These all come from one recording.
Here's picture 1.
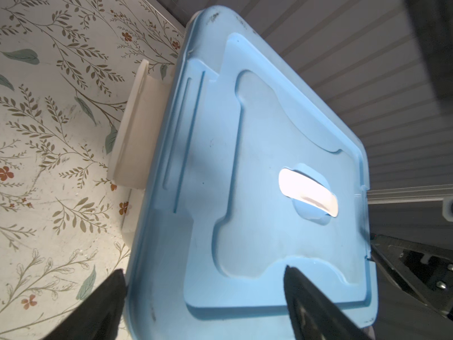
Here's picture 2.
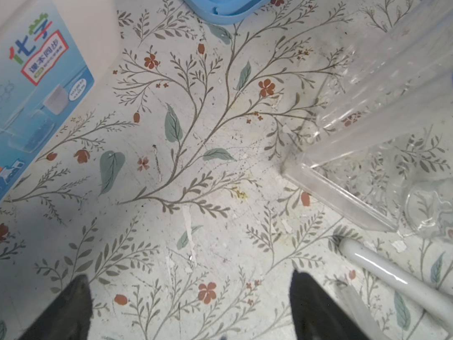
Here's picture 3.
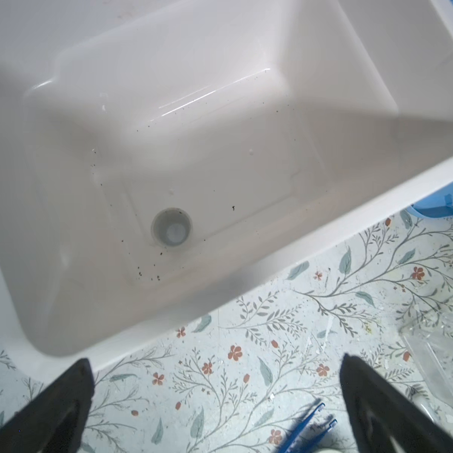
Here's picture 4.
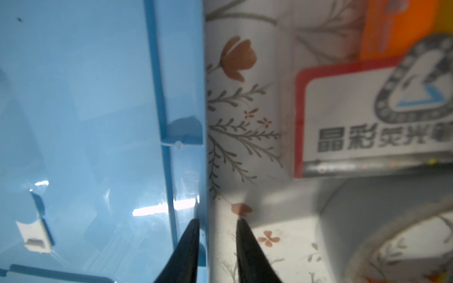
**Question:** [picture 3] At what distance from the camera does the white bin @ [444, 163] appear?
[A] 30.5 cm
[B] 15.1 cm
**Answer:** [B]

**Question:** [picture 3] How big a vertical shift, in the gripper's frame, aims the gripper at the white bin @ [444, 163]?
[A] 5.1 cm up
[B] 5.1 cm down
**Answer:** [A]

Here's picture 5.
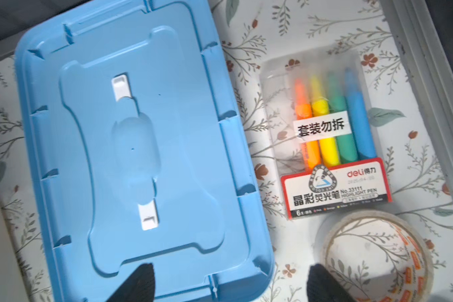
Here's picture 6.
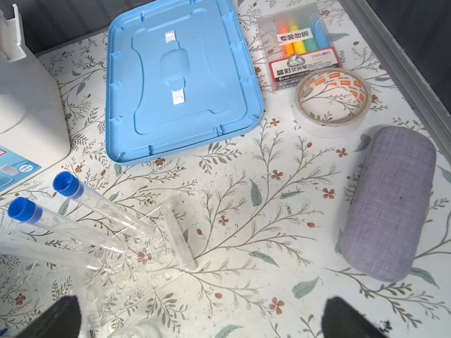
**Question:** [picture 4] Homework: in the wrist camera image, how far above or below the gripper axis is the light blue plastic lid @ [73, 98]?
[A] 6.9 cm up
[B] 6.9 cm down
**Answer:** [A]

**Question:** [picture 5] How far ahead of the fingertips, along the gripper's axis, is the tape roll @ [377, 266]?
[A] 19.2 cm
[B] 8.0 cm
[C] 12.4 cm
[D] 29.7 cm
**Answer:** [B]

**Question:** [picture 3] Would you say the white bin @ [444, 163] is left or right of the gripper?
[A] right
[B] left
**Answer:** [A]

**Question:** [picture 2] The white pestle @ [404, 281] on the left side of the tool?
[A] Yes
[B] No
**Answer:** [B]

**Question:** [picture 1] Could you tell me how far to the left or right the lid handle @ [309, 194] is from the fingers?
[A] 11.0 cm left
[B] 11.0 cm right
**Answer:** [B]

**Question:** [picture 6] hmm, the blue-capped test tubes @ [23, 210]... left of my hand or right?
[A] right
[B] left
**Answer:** [B]

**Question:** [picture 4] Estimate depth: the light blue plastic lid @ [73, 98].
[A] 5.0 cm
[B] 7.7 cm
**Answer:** [B]

